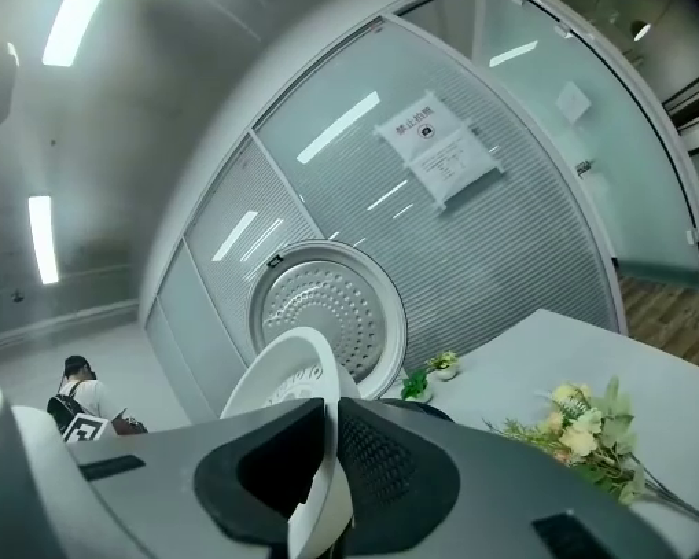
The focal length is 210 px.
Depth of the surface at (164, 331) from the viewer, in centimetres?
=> 197.0 cm
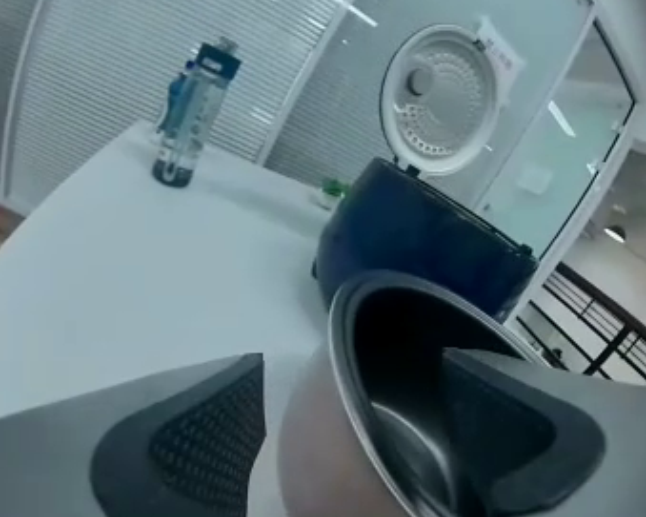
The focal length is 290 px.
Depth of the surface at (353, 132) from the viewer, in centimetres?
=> 111.1 cm
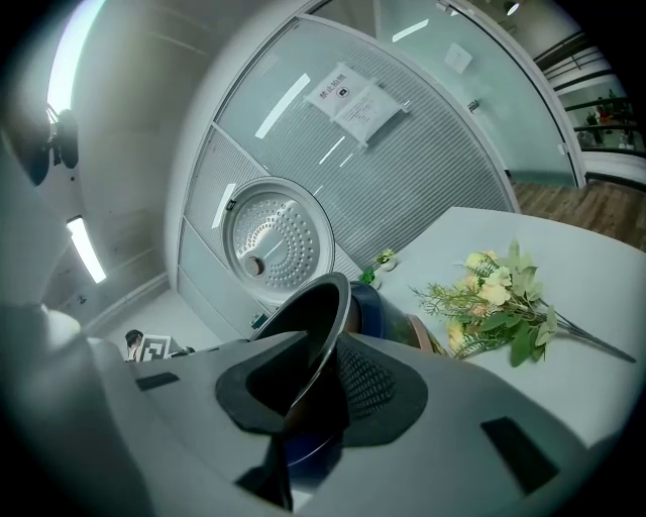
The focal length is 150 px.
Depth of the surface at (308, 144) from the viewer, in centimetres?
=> 79.9 cm
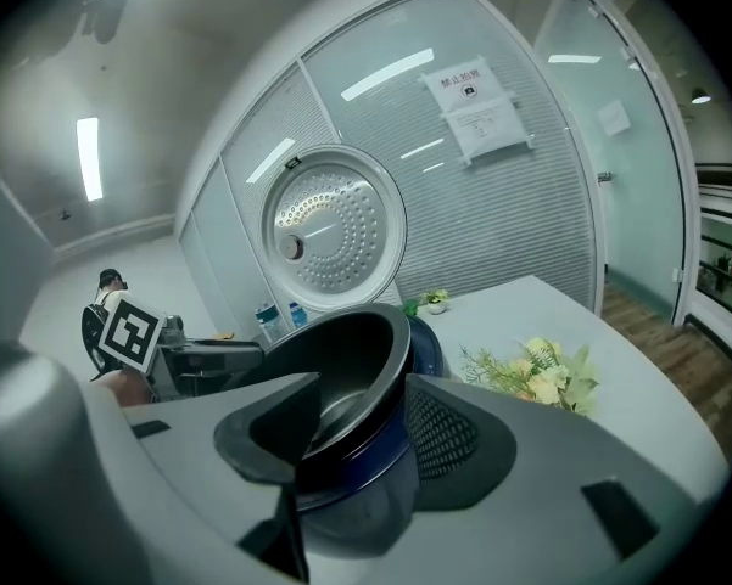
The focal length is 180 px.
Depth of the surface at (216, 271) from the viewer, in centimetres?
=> 189.0 cm
